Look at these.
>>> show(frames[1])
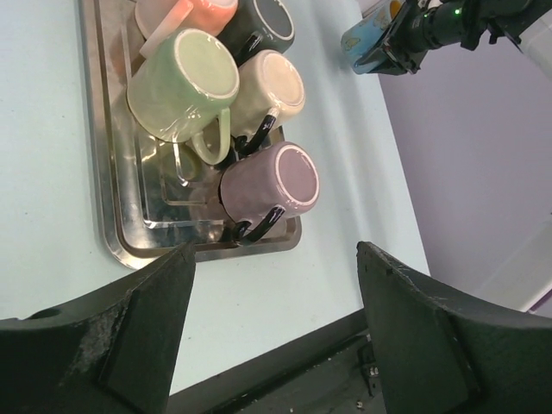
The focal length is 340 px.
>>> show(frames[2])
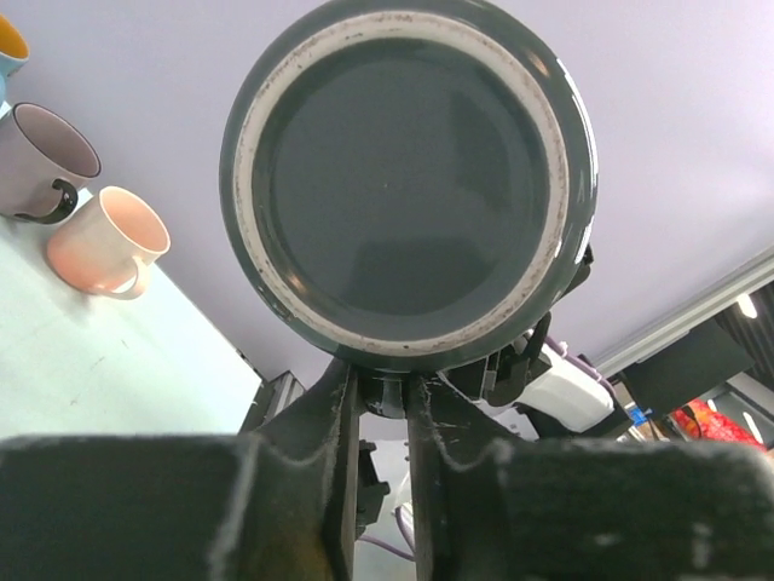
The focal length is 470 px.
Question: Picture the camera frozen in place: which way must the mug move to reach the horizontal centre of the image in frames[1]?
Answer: Right

